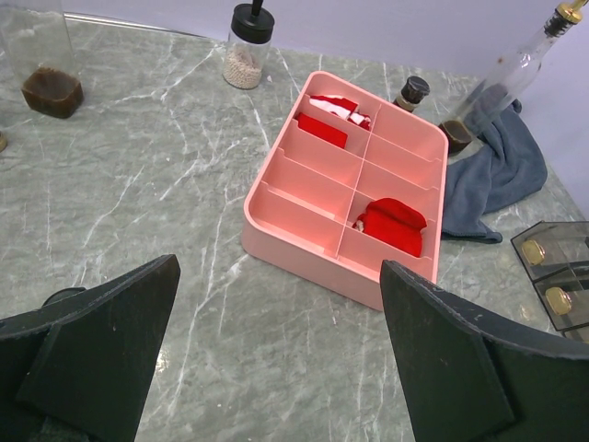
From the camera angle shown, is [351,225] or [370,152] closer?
[351,225]

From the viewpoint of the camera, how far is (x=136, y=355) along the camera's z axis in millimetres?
112

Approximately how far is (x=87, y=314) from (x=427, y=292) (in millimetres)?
90

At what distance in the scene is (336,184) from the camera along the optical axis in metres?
0.468

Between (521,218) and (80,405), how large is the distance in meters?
0.734

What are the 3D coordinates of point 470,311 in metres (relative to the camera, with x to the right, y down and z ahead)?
(0.044, 0.022, 0.090)

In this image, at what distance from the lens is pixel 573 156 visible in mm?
756

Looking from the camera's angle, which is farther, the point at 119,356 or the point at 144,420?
the point at 144,420

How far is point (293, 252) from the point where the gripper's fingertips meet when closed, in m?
0.253

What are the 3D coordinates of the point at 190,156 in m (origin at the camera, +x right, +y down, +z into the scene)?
(-0.143, -0.094, 0.501)

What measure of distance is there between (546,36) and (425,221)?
0.312m

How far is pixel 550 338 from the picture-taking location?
0.235 feet

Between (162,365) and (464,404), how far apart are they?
0.351m

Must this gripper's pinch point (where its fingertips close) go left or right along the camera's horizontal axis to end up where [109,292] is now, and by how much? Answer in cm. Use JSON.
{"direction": "left", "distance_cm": 4.6}

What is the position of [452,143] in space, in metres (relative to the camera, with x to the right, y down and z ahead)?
(0.285, -0.144, 0.643)

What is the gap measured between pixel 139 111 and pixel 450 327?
53.3 centimetres

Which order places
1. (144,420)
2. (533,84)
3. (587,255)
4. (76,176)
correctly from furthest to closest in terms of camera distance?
1. (533,84)
2. (587,255)
3. (76,176)
4. (144,420)

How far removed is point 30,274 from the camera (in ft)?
1.209

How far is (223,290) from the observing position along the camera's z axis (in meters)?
0.421

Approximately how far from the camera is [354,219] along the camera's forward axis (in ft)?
1.642

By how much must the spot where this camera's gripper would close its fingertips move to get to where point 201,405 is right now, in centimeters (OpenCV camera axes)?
(-8.6, 16.4, 20.8)

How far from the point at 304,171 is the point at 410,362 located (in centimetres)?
37.6

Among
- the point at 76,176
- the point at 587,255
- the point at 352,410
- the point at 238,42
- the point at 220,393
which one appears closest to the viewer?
the point at 220,393

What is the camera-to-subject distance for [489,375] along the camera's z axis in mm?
66

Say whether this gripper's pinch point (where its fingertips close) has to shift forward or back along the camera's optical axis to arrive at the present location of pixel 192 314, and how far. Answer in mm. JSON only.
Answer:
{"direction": "forward", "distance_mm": 248}

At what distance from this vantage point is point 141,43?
581 millimetres

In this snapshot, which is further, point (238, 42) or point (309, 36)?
point (309, 36)
